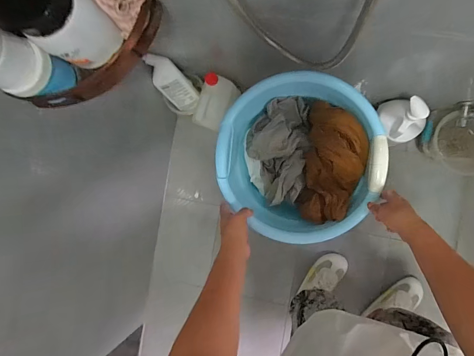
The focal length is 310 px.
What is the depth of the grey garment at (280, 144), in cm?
69.0
